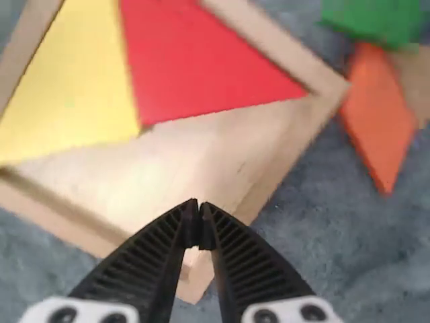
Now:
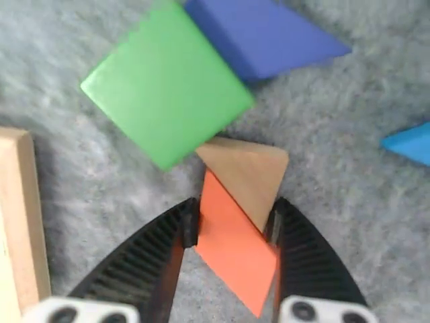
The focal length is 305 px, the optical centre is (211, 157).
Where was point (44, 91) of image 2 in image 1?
out of view
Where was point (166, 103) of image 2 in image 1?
out of view
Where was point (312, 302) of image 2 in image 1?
on the gripper
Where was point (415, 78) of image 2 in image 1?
out of view
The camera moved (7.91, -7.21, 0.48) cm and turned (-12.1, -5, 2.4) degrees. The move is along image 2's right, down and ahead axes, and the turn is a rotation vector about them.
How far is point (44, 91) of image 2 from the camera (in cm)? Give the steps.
In image 1: out of view, so can't triangulate
Depth ≈ 9.9 cm
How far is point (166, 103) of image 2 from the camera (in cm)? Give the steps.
In image 1: out of view, so can't triangulate
Depth ≈ 8.3 cm
